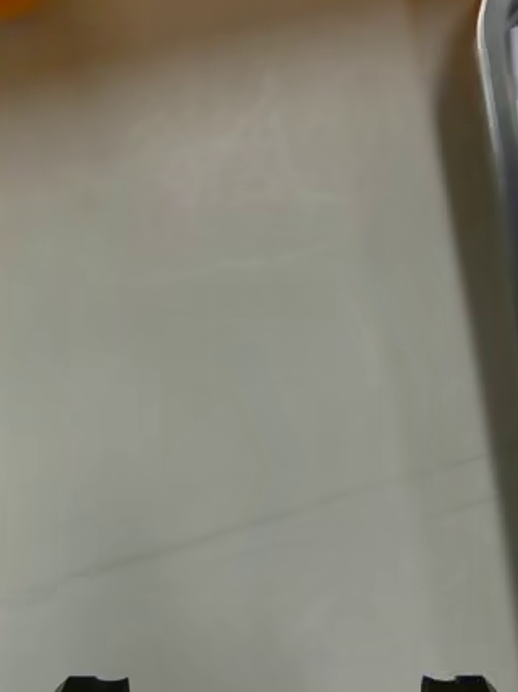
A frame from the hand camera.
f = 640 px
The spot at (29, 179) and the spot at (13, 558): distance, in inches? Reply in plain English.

The segment joining the spot at (29, 179) and the spot at (13, 558) has a length of 5.2 inches.

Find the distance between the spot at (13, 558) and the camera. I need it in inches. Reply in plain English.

Measured from the camera, the spot at (13, 558) is 8.9 inches away.

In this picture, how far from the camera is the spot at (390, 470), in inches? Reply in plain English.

The distance between the camera and the spot at (390, 470) comes out to 9.6 inches.

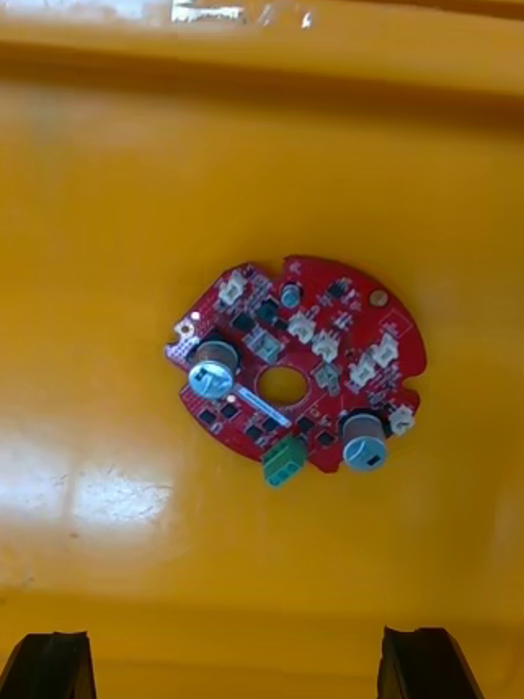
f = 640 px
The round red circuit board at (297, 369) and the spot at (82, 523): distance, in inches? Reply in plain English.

The segment joining the round red circuit board at (297, 369) and the spot at (82, 523) has a length of 4.7 inches.

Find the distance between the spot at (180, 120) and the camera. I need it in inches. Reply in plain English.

Measured from the camera, the spot at (180, 120) is 8.2 inches away.

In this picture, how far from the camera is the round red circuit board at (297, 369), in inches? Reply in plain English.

The distance between the camera and the round red circuit board at (297, 369) comes out to 9.4 inches.

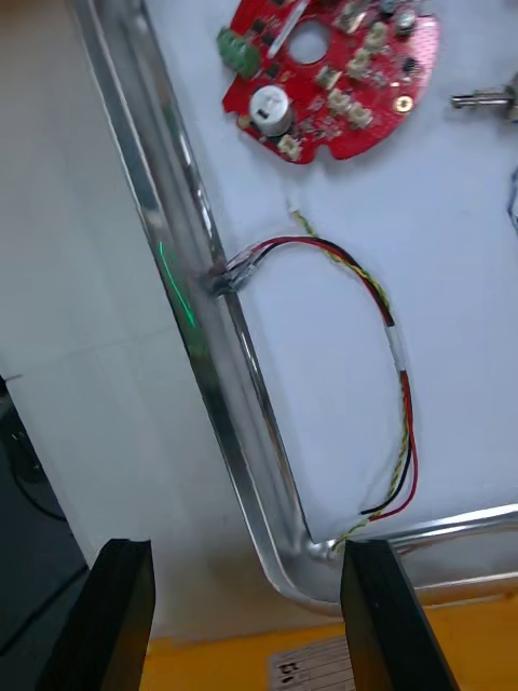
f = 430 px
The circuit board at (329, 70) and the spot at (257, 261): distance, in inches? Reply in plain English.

The segment joining the circuit board at (329, 70) and the spot at (257, 261) has a length of 3.5 inches.

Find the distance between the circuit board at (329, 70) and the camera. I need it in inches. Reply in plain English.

Measured from the camera, the circuit board at (329, 70) is 7.1 inches away.

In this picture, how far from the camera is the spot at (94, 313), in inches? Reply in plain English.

The distance between the camera and the spot at (94, 313) comes out to 9.2 inches.

